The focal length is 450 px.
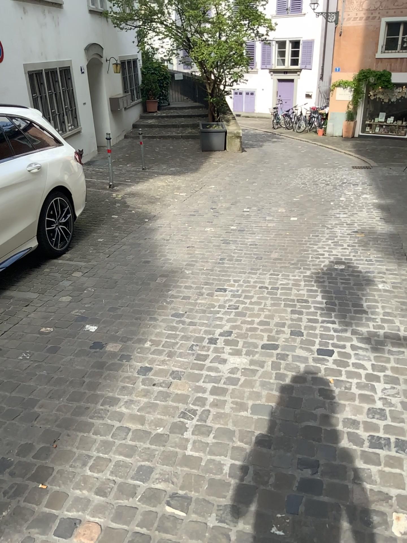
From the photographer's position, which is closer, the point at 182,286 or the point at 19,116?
the point at 182,286

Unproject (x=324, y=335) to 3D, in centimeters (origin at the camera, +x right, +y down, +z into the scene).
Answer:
(80, 46, 295)

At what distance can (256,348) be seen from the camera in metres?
2.85

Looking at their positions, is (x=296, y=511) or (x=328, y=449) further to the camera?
(x=328, y=449)

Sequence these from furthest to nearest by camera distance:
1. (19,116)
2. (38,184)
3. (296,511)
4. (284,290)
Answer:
(19,116) > (38,184) > (284,290) > (296,511)

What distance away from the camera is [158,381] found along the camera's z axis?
8.38ft

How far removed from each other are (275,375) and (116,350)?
1.02 m

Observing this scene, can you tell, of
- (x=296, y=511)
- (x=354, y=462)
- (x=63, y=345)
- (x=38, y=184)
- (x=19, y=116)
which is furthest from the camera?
(x=19, y=116)

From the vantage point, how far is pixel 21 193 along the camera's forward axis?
149 inches

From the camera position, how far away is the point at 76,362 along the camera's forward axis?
9.02ft

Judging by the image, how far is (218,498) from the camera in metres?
1.79

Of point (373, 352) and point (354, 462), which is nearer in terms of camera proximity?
point (354, 462)

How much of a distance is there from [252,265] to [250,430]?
7.17ft

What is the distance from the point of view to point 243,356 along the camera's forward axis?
9.07ft

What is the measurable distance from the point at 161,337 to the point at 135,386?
21.3 inches

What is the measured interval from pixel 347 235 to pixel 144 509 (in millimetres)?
3864

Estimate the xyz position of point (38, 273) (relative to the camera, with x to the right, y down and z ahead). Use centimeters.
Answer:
(-150, 7, 409)

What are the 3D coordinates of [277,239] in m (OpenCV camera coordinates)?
(0.81, -0.28, 4.86)

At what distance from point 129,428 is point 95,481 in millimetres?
339

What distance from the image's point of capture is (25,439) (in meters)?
2.15

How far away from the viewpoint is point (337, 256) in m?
4.31

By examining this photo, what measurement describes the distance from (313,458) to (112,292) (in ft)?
7.25

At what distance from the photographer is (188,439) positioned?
212 centimetres
